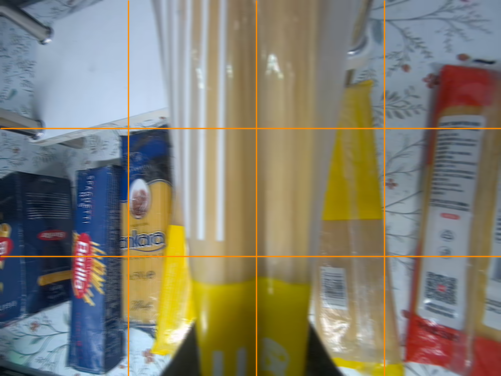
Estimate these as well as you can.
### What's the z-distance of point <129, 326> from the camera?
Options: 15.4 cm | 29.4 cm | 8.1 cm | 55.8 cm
29.4 cm

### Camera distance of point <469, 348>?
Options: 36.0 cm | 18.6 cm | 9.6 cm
18.6 cm

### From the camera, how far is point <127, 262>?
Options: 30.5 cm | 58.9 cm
30.5 cm

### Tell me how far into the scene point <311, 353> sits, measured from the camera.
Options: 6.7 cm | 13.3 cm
6.7 cm

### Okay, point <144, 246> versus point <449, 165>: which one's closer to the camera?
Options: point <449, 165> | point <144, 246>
point <449, 165>

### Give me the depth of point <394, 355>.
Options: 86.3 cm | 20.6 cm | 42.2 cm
20.6 cm

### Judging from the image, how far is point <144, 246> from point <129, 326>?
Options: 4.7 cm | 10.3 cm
10.3 cm

